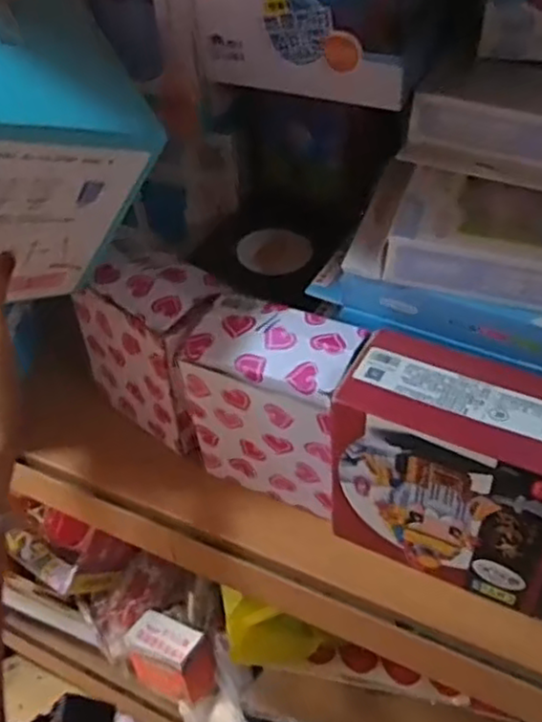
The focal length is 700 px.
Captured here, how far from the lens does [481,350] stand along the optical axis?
43.0cm

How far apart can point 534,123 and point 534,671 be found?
1.122ft

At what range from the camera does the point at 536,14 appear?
18.41 inches

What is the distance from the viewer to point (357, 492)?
0.448m

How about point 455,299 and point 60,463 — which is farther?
point 60,463

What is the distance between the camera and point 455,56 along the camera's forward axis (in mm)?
482

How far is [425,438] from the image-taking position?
37.9 cm

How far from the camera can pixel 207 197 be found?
609 millimetres

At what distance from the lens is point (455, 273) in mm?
411

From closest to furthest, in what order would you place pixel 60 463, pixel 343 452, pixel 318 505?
pixel 343 452
pixel 318 505
pixel 60 463

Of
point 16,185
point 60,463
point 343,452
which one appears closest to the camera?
point 16,185

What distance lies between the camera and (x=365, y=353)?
0.425 meters

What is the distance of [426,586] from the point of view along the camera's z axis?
46.6cm

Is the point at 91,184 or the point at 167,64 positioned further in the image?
the point at 167,64

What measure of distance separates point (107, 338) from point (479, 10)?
1.126 feet

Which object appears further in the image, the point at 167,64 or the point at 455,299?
the point at 167,64

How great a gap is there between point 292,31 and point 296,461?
273 mm

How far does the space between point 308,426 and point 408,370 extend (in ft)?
0.238

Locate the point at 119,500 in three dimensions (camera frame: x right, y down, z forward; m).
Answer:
(-0.117, 0.107, 0.535)

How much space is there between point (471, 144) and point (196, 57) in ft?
0.648

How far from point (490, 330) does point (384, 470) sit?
10.6cm

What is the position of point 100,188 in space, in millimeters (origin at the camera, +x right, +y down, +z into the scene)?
(-102, -103, 429)

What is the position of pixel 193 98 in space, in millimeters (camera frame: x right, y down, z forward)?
(-57, -193, 525)
